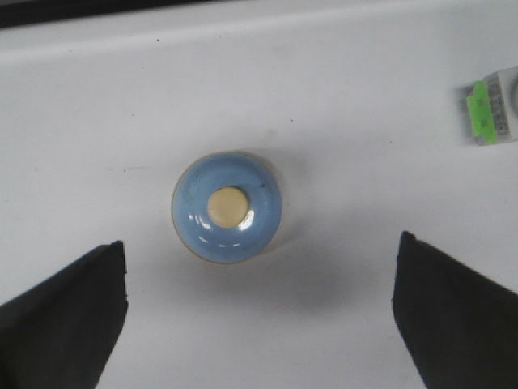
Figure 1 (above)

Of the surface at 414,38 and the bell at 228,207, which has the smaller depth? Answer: The bell at 228,207
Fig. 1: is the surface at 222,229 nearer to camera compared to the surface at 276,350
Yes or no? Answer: Yes
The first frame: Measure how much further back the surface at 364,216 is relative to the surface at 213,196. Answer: 5.0 centimetres
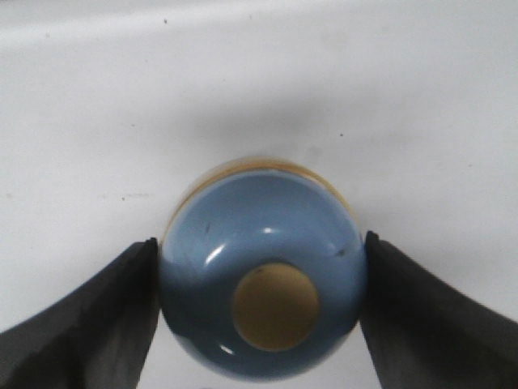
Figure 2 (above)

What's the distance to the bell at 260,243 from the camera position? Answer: 9.2 centimetres
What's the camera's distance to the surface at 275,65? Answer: 19.0 centimetres
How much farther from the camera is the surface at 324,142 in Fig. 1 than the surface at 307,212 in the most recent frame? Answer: 15.3 centimetres
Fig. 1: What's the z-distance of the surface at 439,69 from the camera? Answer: 25.9 centimetres
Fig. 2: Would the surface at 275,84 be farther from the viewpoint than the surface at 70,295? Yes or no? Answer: Yes
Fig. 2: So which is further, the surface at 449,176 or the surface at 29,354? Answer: The surface at 449,176
